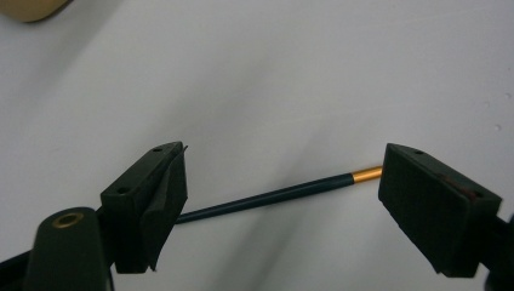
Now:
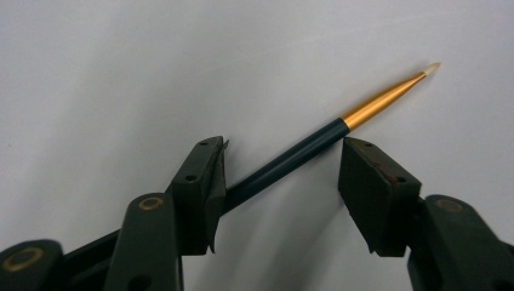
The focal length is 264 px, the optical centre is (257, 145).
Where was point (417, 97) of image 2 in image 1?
hidden
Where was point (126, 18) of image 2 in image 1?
[208, 93]
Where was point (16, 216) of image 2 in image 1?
hidden
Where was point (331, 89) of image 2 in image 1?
[337, 146]
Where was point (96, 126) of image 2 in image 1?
hidden
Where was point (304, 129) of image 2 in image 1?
[319, 171]
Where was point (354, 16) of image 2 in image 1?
[353, 101]
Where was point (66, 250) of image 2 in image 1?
hidden
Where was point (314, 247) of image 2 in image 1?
[323, 257]
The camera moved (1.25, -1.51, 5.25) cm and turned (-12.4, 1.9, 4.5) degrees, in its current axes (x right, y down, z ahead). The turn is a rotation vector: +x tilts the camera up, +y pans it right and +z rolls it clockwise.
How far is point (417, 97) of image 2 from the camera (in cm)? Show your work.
Same point in image 1: hidden, so can't triangulate
Depth by eye ≈ 10.9 cm
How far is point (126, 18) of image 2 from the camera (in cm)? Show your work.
Same point in image 1: (208, 93)
Lens distortion: small
With the camera's turn undone = (208, 93) rotated by (12.4, -1.9, -4.5) degrees = (189, 34)
Disparity in x = 189 - 126 = 63 px
Pixels from centre = 189 - 257 = -68 px
Depth = (focal length · move right - pixels from centre · move ahead) / disparity = (264 · 1.25 - (-68) · 5.25) / 63 = (330 - (-357)) / 63 = 687 / 63 = 10.9 cm
